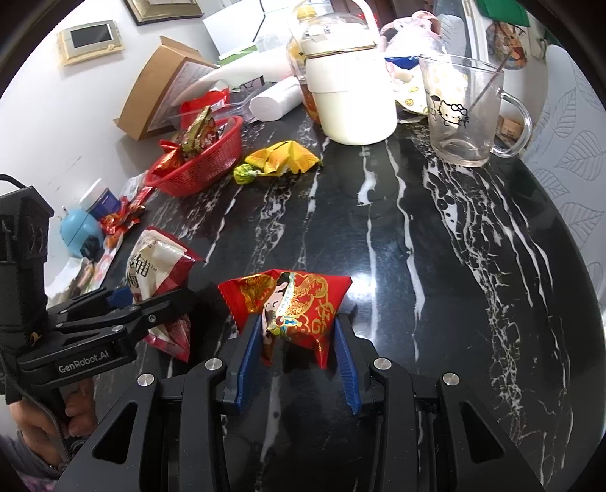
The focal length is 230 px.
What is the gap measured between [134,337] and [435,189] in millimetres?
250

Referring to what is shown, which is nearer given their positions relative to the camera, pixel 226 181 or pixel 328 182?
pixel 328 182

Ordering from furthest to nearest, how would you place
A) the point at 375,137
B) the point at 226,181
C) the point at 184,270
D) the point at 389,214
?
the point at 226,181 → the point at 375,137 → the point at 389,214 → the point at 184,270

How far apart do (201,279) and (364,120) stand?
0.768 feet

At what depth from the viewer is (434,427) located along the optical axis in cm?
5.2

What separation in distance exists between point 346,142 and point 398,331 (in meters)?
0.22

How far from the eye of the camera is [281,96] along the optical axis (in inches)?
14.43

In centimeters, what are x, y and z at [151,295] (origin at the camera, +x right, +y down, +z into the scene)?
(-10.1, 2.6, 13.7)

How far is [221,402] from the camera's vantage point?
6.1cm

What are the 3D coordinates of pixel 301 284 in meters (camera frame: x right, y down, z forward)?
(0.002, 0.013, 0.118)

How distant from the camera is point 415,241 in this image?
156 mm

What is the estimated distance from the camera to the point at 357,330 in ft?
0.44

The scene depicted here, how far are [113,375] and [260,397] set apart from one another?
183 millimetres

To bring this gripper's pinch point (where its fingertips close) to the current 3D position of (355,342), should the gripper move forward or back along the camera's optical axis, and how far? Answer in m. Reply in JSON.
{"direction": "back", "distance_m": 0.039}

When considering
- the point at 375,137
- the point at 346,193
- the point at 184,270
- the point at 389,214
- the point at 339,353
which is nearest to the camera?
the point at 339,353

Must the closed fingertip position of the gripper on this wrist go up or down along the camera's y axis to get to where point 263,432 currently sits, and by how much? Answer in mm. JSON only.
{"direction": "down", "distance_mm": 68}

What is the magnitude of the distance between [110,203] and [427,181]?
0.57 metres

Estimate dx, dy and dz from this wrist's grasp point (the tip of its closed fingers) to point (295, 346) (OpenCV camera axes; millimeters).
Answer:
(-3, 19, 11)

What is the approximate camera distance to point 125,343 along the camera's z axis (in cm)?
8.9

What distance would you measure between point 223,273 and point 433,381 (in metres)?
0.18

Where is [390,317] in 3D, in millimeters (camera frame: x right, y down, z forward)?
(56, 36, 131)

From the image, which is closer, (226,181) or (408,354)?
(408,354)

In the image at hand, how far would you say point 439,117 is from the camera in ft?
0.52

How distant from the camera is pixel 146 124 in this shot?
0.39 metres

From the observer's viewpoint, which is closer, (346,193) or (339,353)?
(339,353)

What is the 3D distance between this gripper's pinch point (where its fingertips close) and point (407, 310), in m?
0.07

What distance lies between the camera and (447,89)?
127mm
